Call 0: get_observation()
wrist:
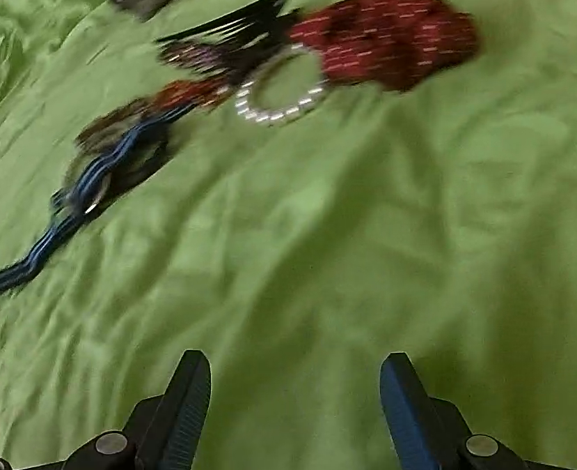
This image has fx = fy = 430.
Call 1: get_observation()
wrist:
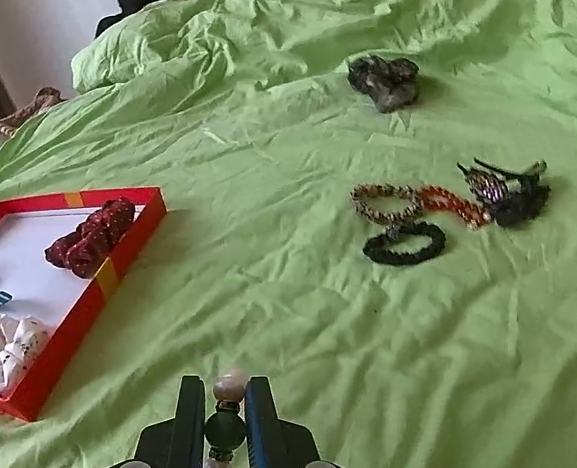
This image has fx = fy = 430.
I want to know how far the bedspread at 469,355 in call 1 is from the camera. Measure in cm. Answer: 23.6 cm.
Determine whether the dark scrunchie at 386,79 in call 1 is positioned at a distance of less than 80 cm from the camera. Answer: Yes.
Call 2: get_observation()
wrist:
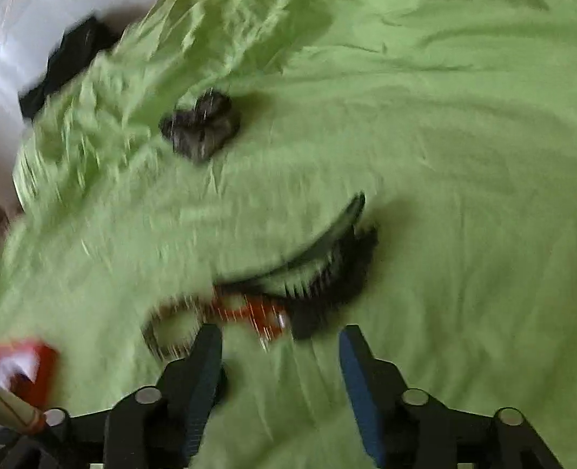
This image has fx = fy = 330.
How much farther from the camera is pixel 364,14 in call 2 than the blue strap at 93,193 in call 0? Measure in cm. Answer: 4.7 cm.
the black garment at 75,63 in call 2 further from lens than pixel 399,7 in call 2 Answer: Yes.
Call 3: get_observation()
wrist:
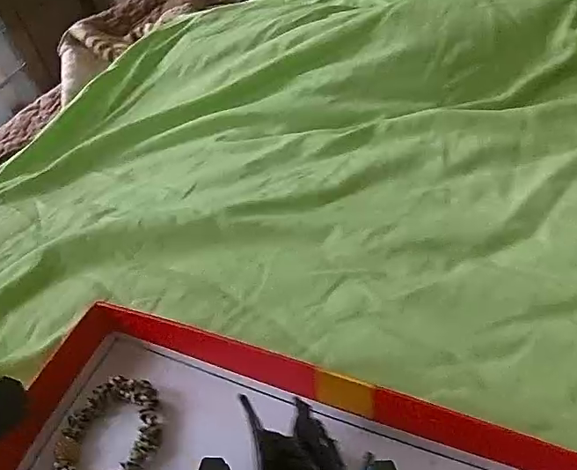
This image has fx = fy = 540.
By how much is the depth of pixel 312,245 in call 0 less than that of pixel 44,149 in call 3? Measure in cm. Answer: 29.0 cm.
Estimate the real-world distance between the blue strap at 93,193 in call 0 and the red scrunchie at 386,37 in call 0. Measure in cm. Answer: 20.7 cm.
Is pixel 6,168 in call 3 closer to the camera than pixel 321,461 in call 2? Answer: No.
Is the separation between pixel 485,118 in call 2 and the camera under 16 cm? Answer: No.
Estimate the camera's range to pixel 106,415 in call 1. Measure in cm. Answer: 23.4 cm.
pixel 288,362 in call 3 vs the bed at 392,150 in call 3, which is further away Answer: The bed at 392,150 in call 3.
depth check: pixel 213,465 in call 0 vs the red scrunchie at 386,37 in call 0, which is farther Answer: The red scrunchie at 386,37 in call 0.
